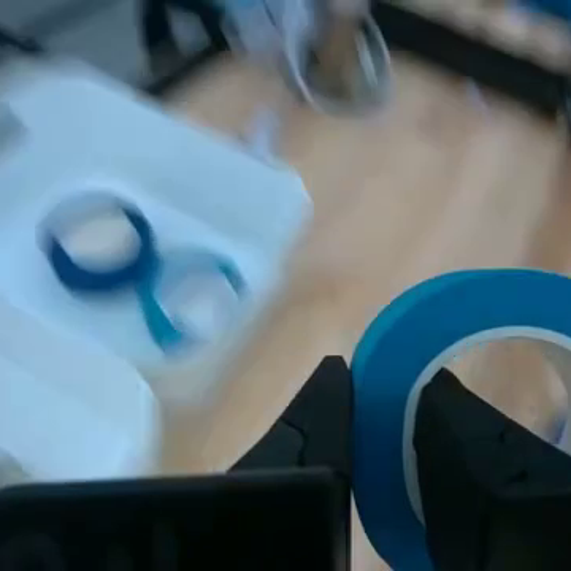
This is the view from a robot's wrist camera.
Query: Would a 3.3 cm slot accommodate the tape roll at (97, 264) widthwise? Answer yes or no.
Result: no
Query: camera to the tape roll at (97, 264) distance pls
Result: 30.0 cm
